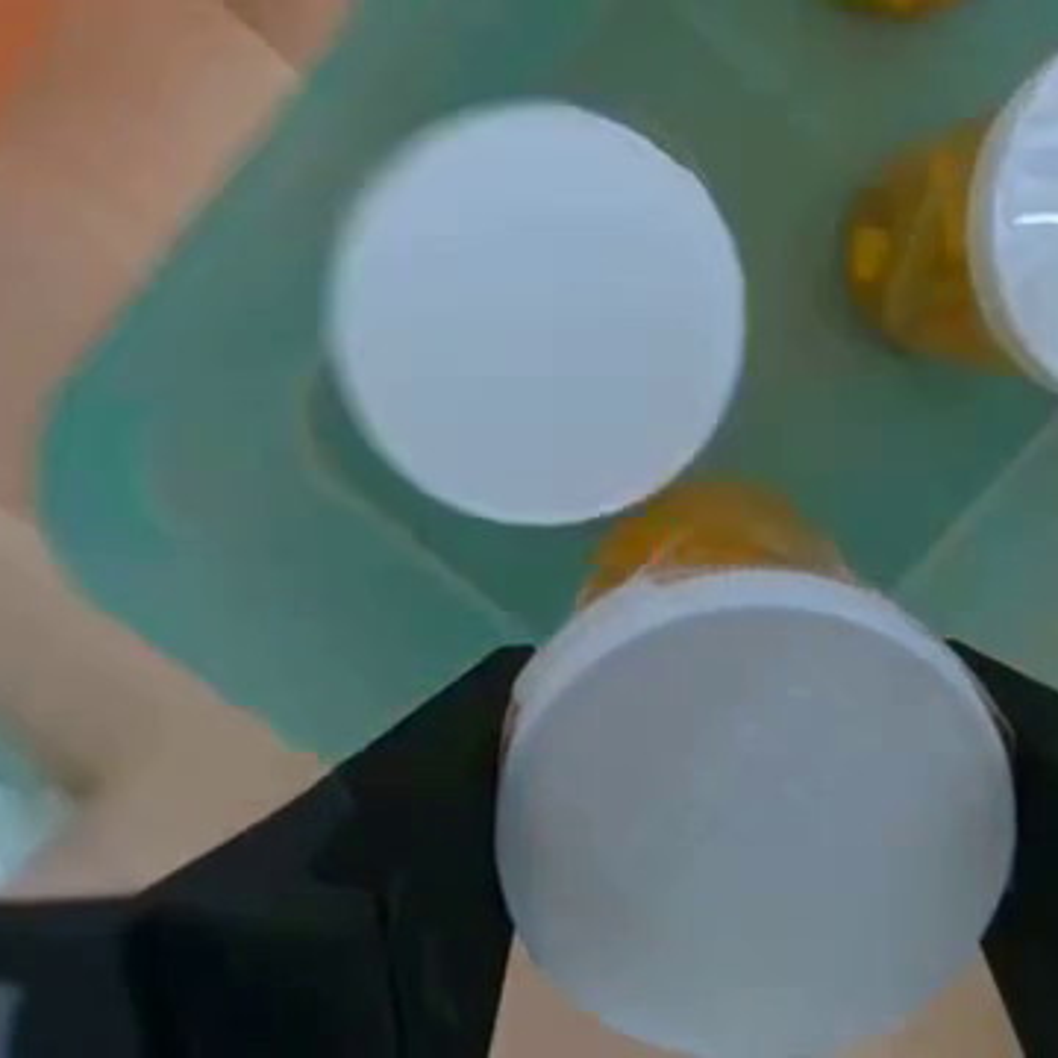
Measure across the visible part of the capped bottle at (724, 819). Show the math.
True span ≈ 4.2 cm
Opposite edges: (570, 994), (905, 615)
Span in the image = √((905 - 570)² + (994 - 615)²) = 506 px
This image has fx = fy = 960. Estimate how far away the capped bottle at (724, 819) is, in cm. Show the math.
Depth = focal length · true span / span in the image = 960 · 4.2 / 506 = 8.0 cm
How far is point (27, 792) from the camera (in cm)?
17.3
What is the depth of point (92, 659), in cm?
17.9
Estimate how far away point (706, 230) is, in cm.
10.6
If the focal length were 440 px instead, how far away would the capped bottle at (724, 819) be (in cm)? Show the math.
Depth = focal length · true span / span in the image = 440 · 4.2 / 506 = 3.7 cm
